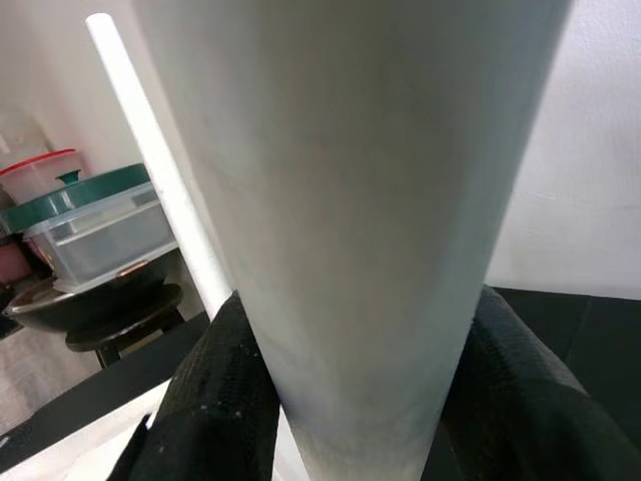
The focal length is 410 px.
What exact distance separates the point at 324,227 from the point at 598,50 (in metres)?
0.466

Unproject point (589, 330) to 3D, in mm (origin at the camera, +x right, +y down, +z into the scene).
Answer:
(261, 88, 397)

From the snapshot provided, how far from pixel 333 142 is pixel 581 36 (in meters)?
0.469

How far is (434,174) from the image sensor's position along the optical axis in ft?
0.154

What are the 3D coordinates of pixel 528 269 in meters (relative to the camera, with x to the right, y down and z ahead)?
(0.258, 0.036, 0.512)

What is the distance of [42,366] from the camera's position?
1.037 meters

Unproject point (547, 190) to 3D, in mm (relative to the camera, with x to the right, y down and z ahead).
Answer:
(256, -57, 464)

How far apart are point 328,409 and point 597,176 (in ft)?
1.546

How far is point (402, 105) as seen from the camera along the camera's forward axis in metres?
0.041

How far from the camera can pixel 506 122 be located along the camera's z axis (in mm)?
47

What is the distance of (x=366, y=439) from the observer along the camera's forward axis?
0.218 feet

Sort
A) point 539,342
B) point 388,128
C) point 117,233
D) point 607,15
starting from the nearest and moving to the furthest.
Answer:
point 388,128 < point 539,342 < point 607,15 < point 117,233

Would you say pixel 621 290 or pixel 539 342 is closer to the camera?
pixel 539 342

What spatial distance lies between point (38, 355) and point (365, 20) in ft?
4.165

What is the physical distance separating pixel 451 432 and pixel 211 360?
0.044 m

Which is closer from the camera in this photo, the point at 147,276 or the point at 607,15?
the point at 607,15

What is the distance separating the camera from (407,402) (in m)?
0.062

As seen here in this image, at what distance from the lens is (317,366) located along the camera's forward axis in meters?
0.057

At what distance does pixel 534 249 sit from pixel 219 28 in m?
0.532

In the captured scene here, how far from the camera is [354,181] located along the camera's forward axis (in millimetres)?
46

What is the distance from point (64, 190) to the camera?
794 mm

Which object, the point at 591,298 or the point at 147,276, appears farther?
the point at 147,276

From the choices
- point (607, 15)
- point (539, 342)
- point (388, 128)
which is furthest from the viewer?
point (607, 15)
